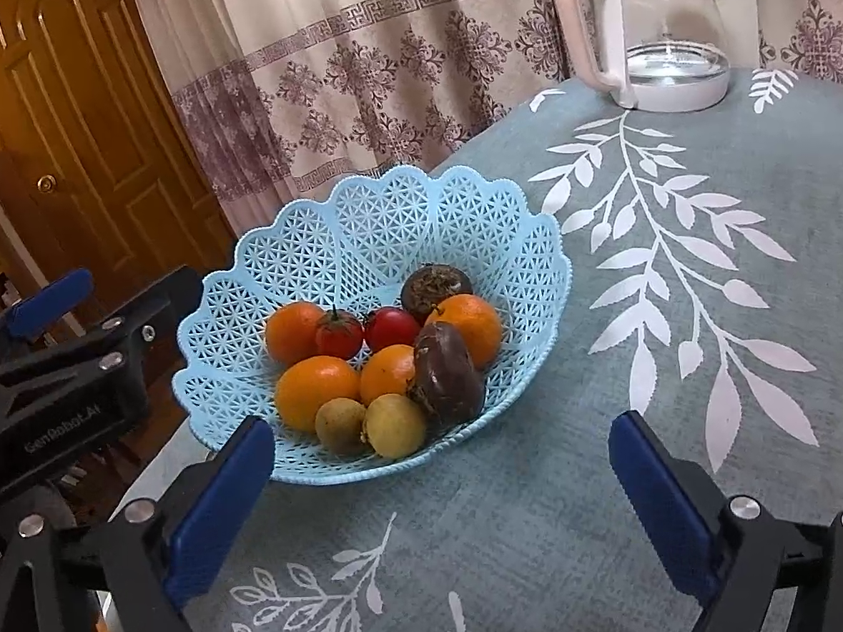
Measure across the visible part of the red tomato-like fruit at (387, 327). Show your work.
Actual span ≈ 2.8 cm
Edges: (365, 332), (417, 322)
Span in pixels = √((417 - 365)² + (332 - 322)²) = 53 px
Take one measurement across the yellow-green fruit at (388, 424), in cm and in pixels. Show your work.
Actual span ≈ 2.4 cm
Edges: (364, 420), (425, 432)
Span in pixels = √((425 - 364)² + (432 - 420)²) = 62 px
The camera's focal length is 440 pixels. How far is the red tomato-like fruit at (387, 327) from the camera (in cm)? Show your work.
Depth = focal length · actual span / span in pixels = 440 · 2.8 / 53 = 23.2 cm
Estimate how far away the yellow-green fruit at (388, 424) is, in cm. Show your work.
Depth = focal length · actual span / span in pixels = 440 · 2.4 / 62 = 17.0 cm
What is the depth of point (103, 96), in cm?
114.7
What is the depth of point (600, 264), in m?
0.254
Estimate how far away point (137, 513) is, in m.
0.062
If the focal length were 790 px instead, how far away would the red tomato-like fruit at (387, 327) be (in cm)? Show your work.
Depth = focal length · actual span / span in pixels = 790 · 2.8 / 53 = 41.7 cm
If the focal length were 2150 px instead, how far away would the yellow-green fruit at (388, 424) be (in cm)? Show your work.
Depth = focal length · actual span / span in pixels = 2150 · 2.4 / 62 = 83.2 cm
